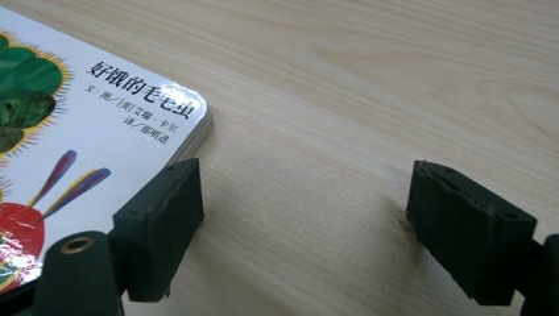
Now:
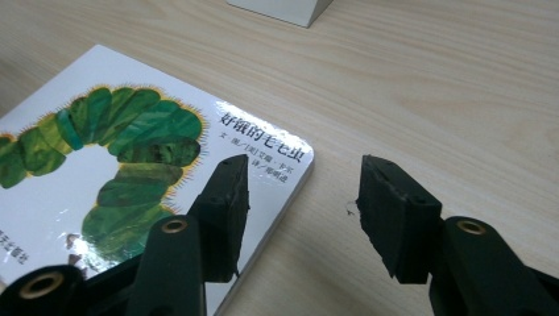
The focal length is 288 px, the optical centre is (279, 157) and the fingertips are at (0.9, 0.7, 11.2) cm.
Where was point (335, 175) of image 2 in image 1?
[238, 137]
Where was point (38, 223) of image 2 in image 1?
out of view
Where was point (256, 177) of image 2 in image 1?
[127, 137]
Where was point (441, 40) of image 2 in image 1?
out of view
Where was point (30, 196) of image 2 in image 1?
out of view
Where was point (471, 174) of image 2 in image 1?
[397, 130]
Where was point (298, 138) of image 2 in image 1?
[189, 91]
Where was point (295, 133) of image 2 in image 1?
[185, 85]
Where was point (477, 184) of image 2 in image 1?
[404, 141]
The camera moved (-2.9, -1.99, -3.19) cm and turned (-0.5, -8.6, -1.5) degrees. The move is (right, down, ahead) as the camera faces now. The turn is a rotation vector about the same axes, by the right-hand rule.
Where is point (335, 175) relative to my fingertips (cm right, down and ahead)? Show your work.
Match in image 1: (238, 137)
Lens distortion: small
Corrected for the turn = (238, 137) rotated by (0.5, 8.6, 1.5) degrees = (282, 134)
Disparity in x = 282 − 335 = -53 px
Pixels from centre = 282 − 279 = 3 px
Depth = (focal length × move right − pixels from centre × move ahead) ÷ disparity = (288 × (-2.9) − 3 × (-3.19)) ÷ (-53) = (-835.2 − (-9.57)) ÷ (-53) = -825.63 ÷ (-53) = 15.6 cm
Right of the camera = (x − centre x) × depth ÷ focal length = (335 − 279) × 15.6 ÷ 288 = 3.0 cm
Down from the camera = (y − centre y) × depth ÷ focal length = (175 − 157) × 15.6 ÷ 288 = 1.0 cm
Offset = (right, down, depth) − fingertips = (3.0, 1.0, 15.6) − (0.9, 0.7, 11.2) = (2.1, 0.3, 4.4) cm
If I closed now, would that point be between the fingertips? no
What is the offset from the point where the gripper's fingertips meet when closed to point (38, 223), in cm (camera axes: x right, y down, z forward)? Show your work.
Match in image 1: out of view, so can't triangulate
Estimated depth ≈ 14.8 cm
Right of the camera = (x − centre x) × depth ÷ focal length = (38 − 279) × 14.8 ÷ 288 = -12.4 cm
Down from the camera = (y − centre y) × depth ÷ focal length = (223 − 157) × 14.8 ÷ 288 = 3.4 cm
Offset = (right, down, depth) − fingertips = (-12.4, 3.4, 14.8) − (0.9, 0.7, 11.2) = (-13.3, 2.7, 3.6) cm
If I closed now, would that point be between the fingertips? no
